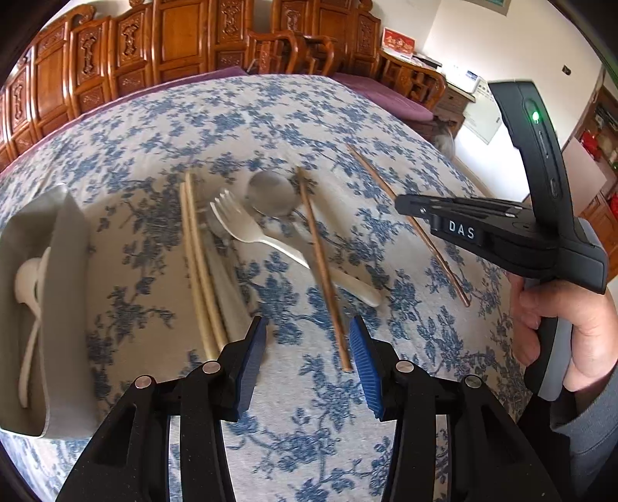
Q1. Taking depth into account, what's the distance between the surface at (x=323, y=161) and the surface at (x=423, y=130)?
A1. It comes to 102.7 centimeters.

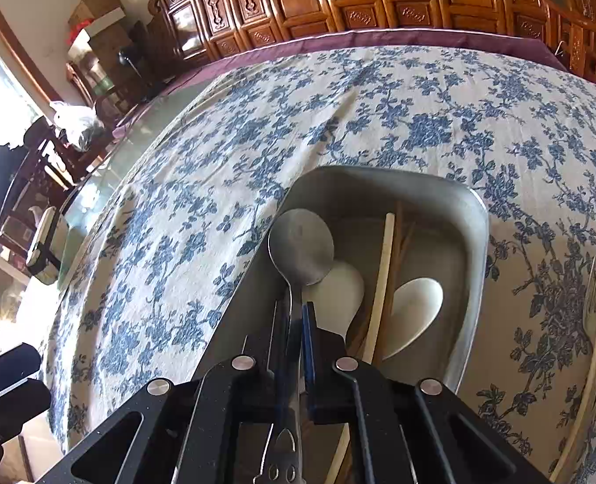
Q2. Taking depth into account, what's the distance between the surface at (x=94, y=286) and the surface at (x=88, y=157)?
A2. It comes to 147.2 centimeters.

